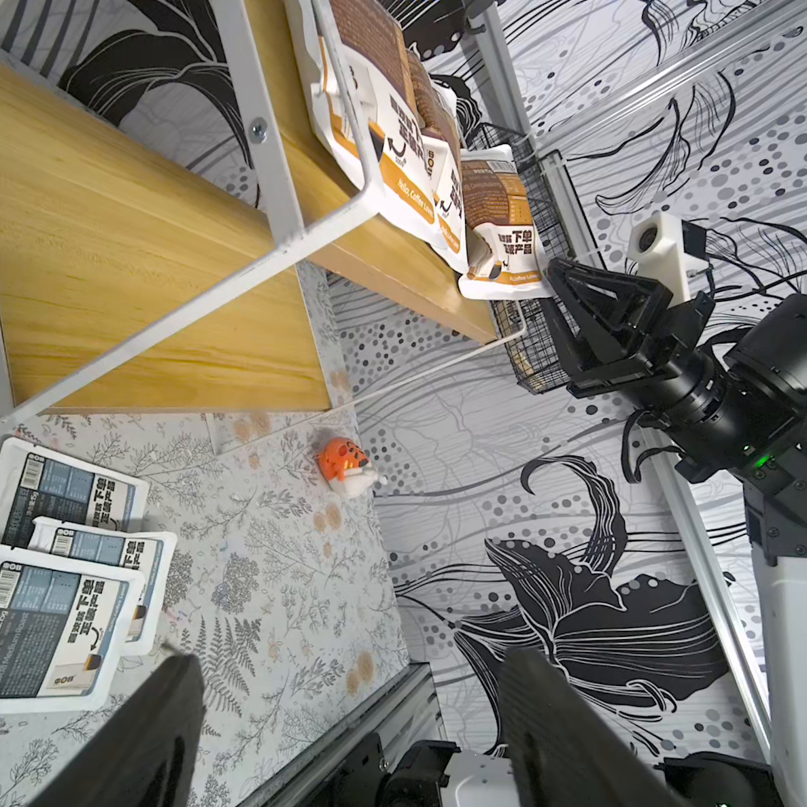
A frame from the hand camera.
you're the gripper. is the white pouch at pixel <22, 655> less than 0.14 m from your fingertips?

No.

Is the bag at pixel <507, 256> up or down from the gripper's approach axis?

up

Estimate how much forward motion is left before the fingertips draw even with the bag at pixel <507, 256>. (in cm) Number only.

28.2

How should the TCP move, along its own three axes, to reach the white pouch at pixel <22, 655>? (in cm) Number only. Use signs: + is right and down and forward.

(-22.2, 19.5, 14.8)

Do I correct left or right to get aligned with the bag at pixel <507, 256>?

right

